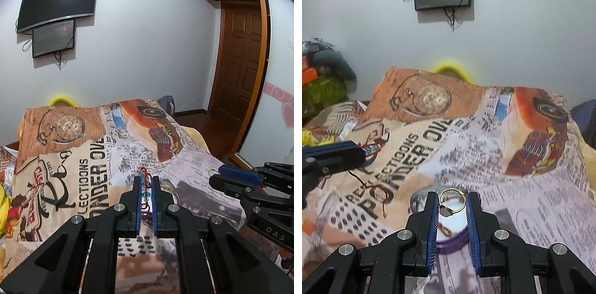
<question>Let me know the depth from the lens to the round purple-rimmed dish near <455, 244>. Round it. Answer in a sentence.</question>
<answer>The range from the camera to the round purple-rimmed dish near <455, 244> is 21 cm.</answer>
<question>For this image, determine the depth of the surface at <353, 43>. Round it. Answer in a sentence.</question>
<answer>The camera sees the surface at <353, 43> at a depth of 133 cm.</answer>
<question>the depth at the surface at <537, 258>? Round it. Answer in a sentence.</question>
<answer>The depth of the surface at <537, 258> is 6 cm.</answer>
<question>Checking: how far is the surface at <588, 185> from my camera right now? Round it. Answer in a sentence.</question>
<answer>The surface at <588, 185> sits 32 cm from the camera.</answer>
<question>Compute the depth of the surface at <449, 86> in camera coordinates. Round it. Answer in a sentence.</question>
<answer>From the lens, the surface at <449, 86> is about 73 cm away.</answer>
